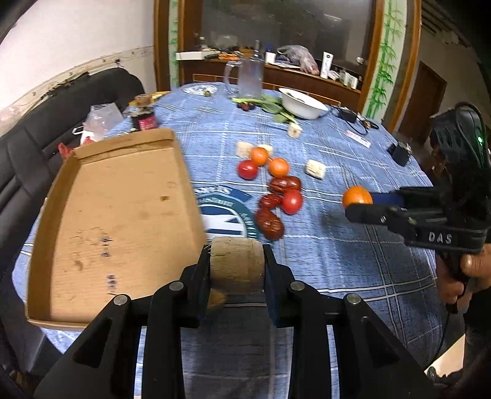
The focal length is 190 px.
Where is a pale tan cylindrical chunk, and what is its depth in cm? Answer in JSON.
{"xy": [237, 259], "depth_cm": 9.7}
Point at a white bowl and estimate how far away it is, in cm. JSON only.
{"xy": [300, 104], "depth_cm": 43.2}
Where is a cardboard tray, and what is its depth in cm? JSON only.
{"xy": [121, 227], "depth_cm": 19.4}
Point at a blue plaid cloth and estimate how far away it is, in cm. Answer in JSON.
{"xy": [236, 355], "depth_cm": 12.1}
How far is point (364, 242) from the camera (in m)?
0.214
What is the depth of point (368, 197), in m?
0.151
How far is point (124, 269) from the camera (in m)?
0.161
